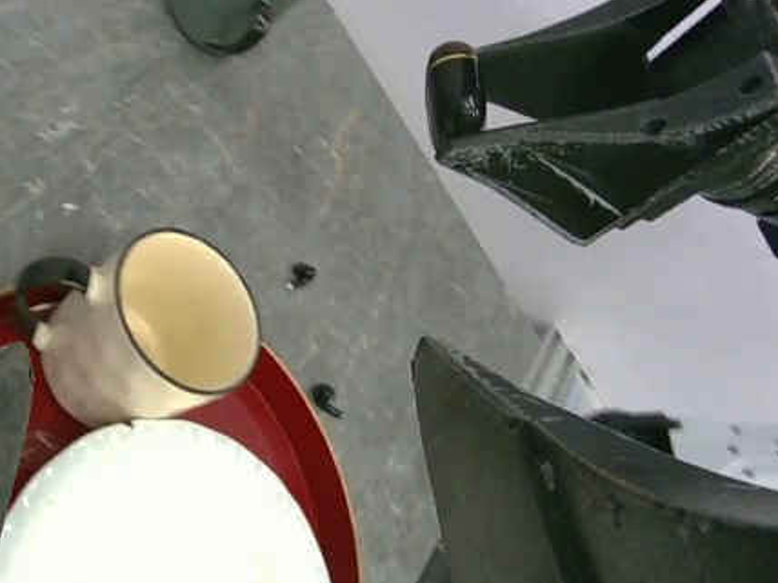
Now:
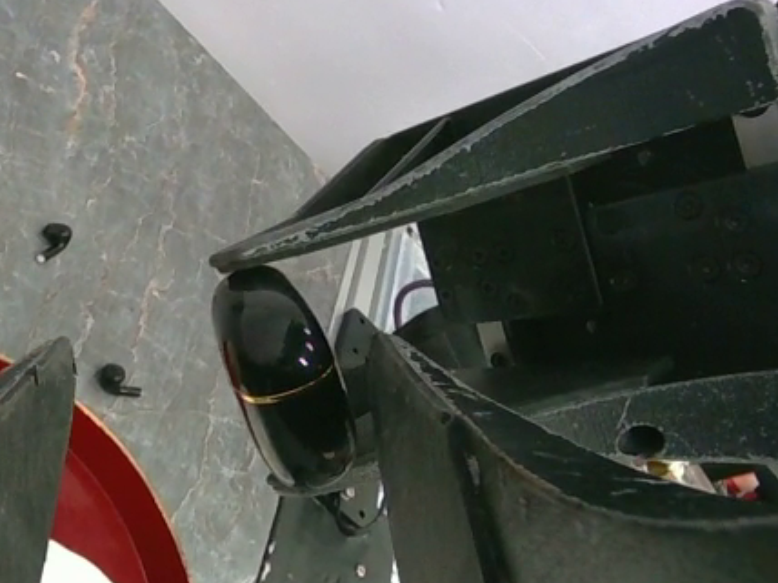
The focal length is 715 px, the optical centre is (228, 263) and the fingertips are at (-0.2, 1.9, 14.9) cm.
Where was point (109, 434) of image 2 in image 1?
[316, 419]
